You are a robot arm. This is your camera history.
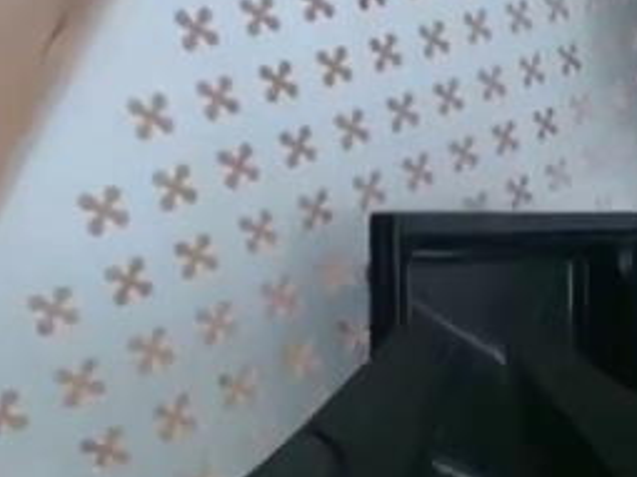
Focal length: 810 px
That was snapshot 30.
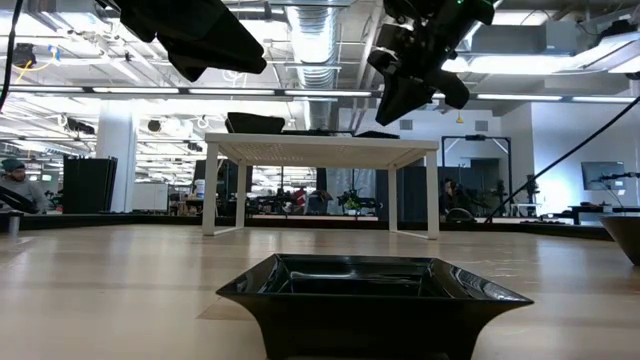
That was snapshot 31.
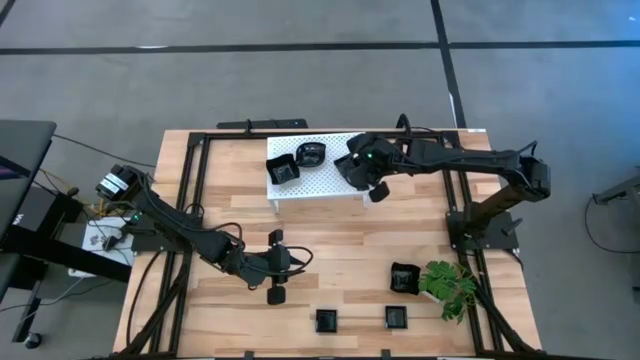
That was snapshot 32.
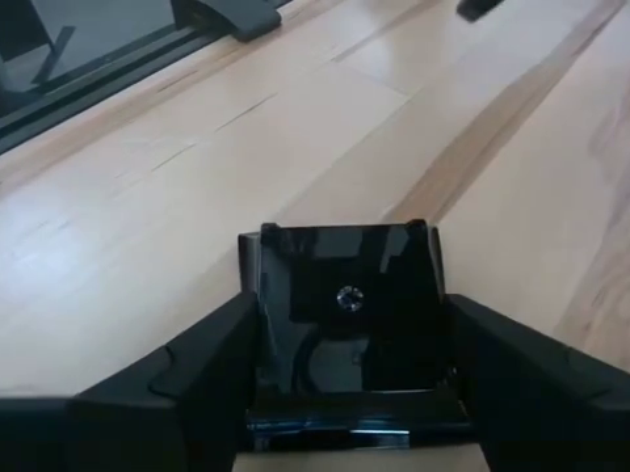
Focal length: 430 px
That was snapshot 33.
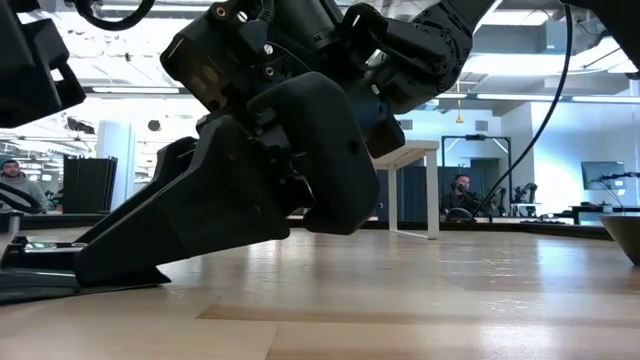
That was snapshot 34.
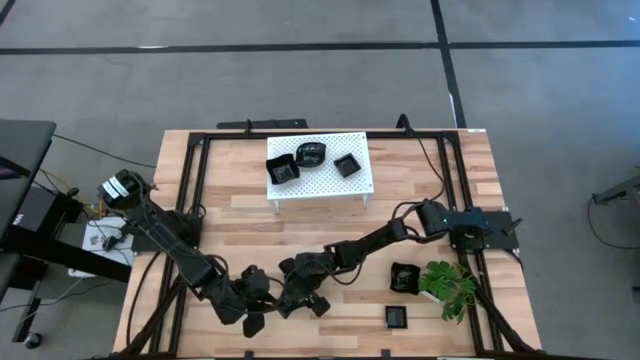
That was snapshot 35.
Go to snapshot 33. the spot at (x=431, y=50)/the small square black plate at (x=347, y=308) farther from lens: spot at (x=431, y=50)
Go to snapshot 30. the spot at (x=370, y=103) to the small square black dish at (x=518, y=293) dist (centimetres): 4
